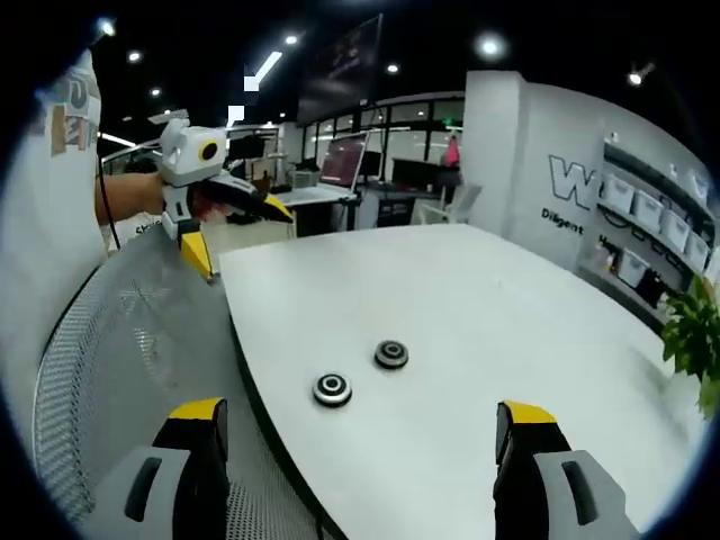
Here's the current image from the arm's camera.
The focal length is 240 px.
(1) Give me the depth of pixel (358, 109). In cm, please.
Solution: 53.6 centimetres
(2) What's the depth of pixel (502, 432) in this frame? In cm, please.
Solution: 7.6 centimetres
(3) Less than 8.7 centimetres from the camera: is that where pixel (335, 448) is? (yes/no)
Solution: no
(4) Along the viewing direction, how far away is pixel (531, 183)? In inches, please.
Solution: 67.1 inches
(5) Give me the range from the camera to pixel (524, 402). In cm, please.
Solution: 23.9 centimetres
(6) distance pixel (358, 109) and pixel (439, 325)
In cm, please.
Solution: 60.0 centimetres
